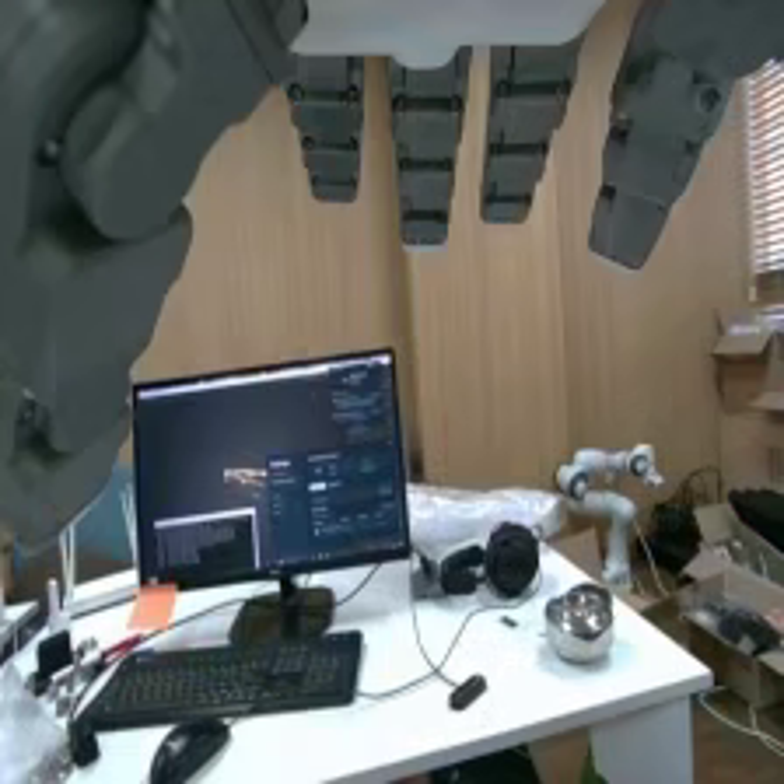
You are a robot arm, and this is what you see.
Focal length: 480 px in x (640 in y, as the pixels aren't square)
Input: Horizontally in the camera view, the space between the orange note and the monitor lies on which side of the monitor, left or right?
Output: Left
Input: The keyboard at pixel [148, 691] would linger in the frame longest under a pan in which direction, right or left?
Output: Left
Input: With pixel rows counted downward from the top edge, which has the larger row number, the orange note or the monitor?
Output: The orange note
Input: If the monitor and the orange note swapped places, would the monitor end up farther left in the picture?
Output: Yes
